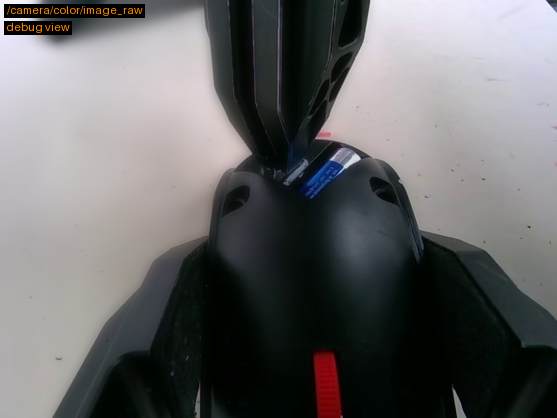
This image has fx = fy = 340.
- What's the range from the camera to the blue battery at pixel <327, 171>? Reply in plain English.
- Looking through the camera, the blue battery at pixel <327, 171> is about 4.0 in away.
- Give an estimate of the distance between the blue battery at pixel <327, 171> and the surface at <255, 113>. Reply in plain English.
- The actual distance between the blue battery at pixel <327, 171> and the surface at <255, 113> is close to 1.1 in.
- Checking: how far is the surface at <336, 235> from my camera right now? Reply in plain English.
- By my estimate, the surface at <336, 235> is 3.3 in from the camera.
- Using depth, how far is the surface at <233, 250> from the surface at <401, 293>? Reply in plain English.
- Measured in 3D, the distance from the surface at <233, 250> to the surface at <401, 293> is 1.6 in.
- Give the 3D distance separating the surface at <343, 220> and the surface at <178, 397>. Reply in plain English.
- The distance of the surface at <343, 220> from the surface at <178, 397> is about 2.1 in.
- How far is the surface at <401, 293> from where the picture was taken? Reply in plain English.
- Looking through the camera, the surface at <401, 293> is about 3.1 in away.
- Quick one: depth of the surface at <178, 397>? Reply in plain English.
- The surface at <178, 397> has a depth from the camera of 2.6 in.
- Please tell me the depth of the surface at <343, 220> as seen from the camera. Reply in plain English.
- The camera sees the surface at <343, 220> at a depth of 3.4 in.
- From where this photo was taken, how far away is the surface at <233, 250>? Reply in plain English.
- Looking through the camera, the surface at <233, 250> is about 3.4 in away.
